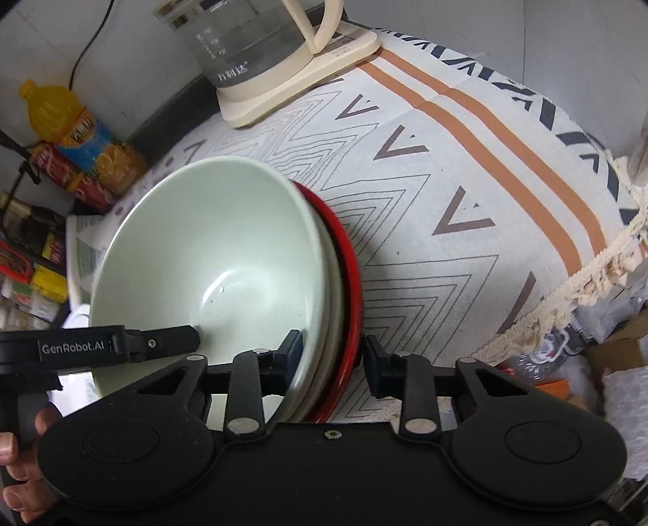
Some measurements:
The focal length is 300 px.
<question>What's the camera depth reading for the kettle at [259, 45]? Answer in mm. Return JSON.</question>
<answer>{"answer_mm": 261}</answer>
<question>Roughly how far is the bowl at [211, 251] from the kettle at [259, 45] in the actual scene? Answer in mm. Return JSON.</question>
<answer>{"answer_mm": 252}</answer>
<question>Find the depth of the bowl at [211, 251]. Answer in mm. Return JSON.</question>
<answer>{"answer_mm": 174}</answer>
